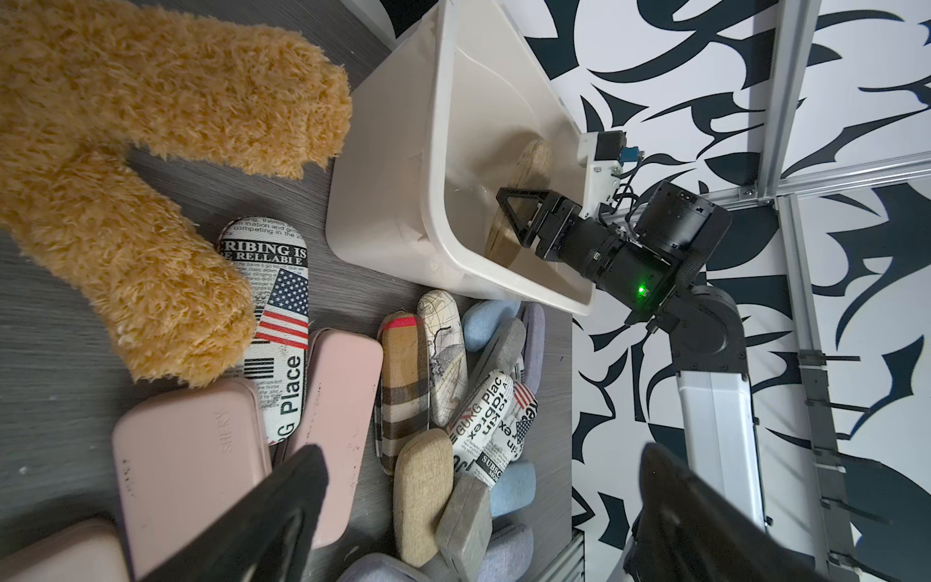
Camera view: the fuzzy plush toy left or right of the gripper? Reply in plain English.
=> To center on the fuzzy plush toy, the arm must translate left.
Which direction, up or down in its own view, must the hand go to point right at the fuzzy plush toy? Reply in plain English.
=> For pointing at the fuzzy plush toy, the required shift in the wrist image is up.
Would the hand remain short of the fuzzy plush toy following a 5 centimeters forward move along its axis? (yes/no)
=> yes
